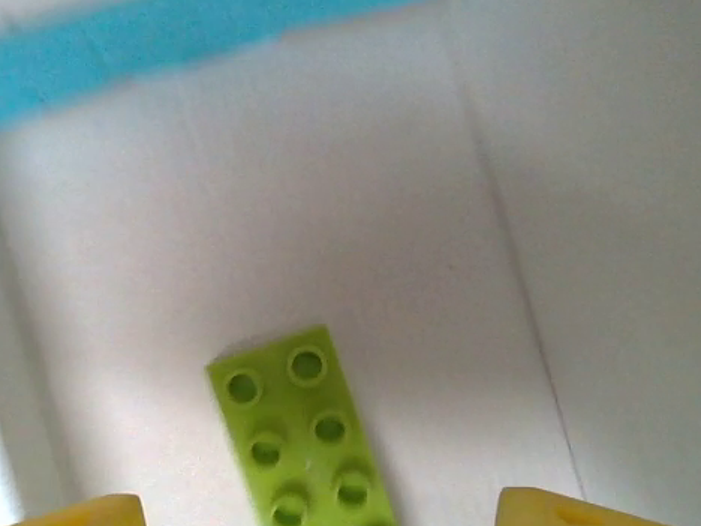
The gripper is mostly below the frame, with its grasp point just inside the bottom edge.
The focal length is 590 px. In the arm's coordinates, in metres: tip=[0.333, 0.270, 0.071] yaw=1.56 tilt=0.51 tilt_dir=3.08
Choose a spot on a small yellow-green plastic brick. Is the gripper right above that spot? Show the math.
Small yellow-green plastic brick: at (307, 463)
Spot straight below the gripper: (309, 458)
Error right in the picture ~ -0.001 m
Error up in the picture ~ -0.002 m
Picture right, in the arm's axes = (cos(yaw), sin(yaw)) = (cos(1.56), sin(1.56)) = (0.011, 1.000)
Picture up, in the arm's axes = (-sin(yaw), cos(yaw)) = (-1.000, 0.011)
Move = error right * picture right + error up * picture up = -0.001 * (0.011, 1.000) + (-0.002) * (-1.000, 0.011) = (0.002, -0.001) m
New position = tip + move = (0.333, 0.270) + (0.002, -0.001) = (0.335, 0.269) m
Distance to move = sqrt(0.002**2 + (-0.001)**2) = 0.002 m
Lined up (within 0.02 m)? 0.002 < 0.02, so yes
